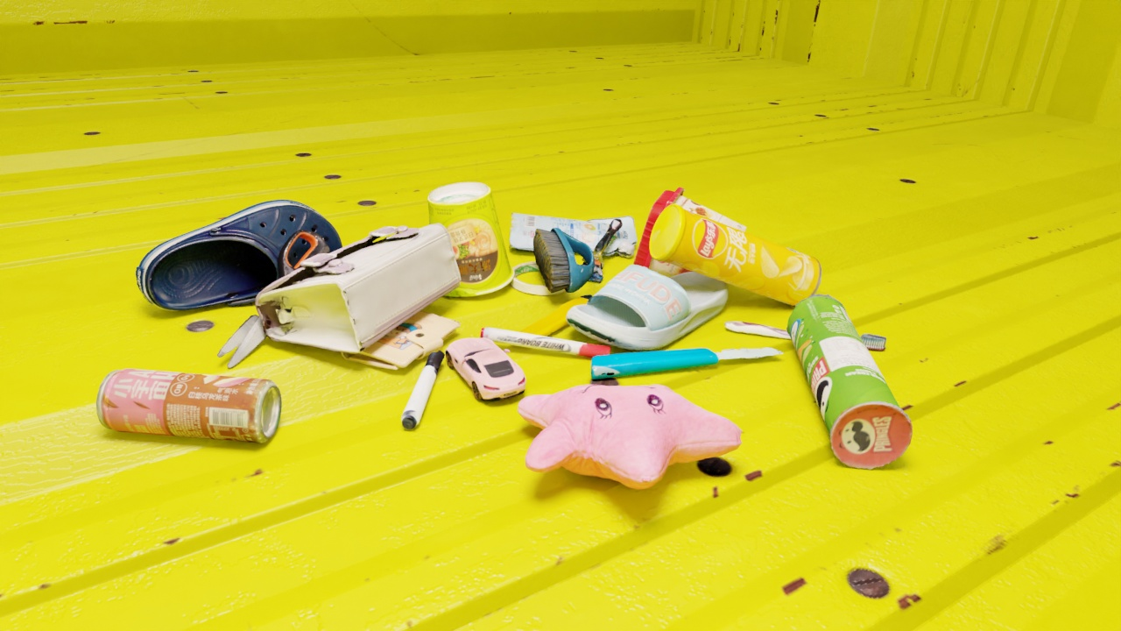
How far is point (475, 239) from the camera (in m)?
0.97
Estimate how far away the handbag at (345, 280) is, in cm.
91.8
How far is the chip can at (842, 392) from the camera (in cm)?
81.9
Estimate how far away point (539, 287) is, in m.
1.07
